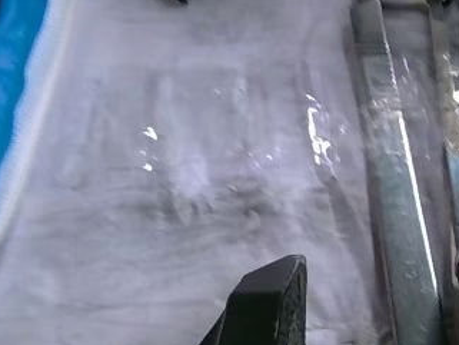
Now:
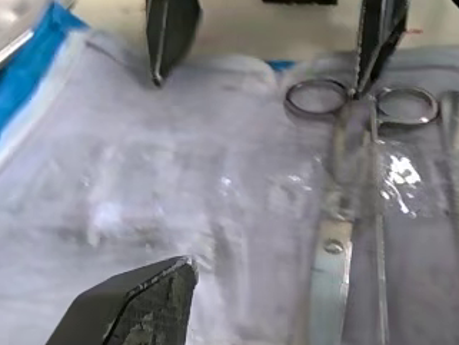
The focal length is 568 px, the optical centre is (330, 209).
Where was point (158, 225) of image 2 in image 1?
[257, 184]
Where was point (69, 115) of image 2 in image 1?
[98, 38]
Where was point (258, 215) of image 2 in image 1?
[371, 155]
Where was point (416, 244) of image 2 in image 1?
out of view
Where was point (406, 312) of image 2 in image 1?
out of view
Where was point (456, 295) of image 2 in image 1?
out of view
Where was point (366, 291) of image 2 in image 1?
out of view
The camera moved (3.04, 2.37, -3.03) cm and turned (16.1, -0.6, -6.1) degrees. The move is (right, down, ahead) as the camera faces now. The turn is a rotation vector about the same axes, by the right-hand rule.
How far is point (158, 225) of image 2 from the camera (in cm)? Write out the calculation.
Match in image 1: (257, 184)
Lens distortion: small
Corrected for the turn = (257, 184) rotated by (-16.1, 0.6, 6.1) degrees = (256, 338)
Disparity in y = 338 - 225 = 113 px
Pixels from centre = 338 - 209 = 129 px
Depth = (focal length * move down - pixels from centre * move ahead) / disparity = (568 * 2.37 - 129 * (-3.03)) / 113 = (1346.16 - (-390.87)) / 113 = 1737.03 / 113 = 15.4 cm
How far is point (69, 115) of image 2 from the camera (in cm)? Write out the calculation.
Match in image 1: (98, 38)
Lens distortion: small
Corrected for the turn = (98, 38) rotated by (-16.1, 0.6, 6.1) degrees = (126, 181)
Disparity in y = 181 - 115 = 66 px
Pixels from centre = 181 - 209 = -28 px
Depth = (focal length * move down - pixels from centre * move ahead) / disparity = (568 * 2.37 - (-28) * (-3.03)) / 66 = (1346.16 - 84.84) / 66 = 1261.32 / 66 = 19.1 cm
